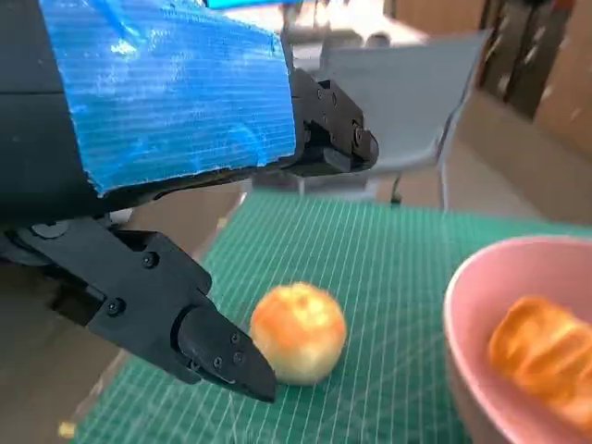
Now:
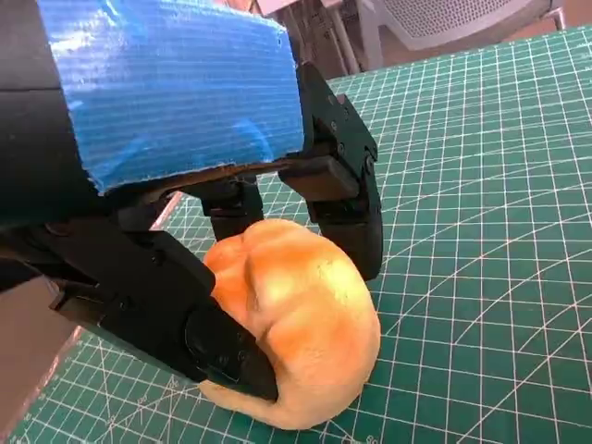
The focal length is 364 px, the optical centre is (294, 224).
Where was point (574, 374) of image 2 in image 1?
[414, 367]
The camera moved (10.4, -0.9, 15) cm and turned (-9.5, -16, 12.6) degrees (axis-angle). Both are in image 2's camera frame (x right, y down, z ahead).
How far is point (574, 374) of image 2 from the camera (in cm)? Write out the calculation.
Same point in image 1: (414, 367)
Lens distortion: small
Corrected for the turn = (414, 367) rotated by (9.5, 16, -12.6) degrees = (558, 274)
Disparity in y = 274 − 374 = -100 px
Pixels from centre = 274 − 224 = 50 px
Depth = (focal length × move down − pixels from centre × move ahead) ÷ disparity = (364 × (-0.9) − 50 × 15) ÷ (-100) = (-327.6 − 750) ÷ (-100) = -1077.6 ÷ (-100) = 10.8 cm
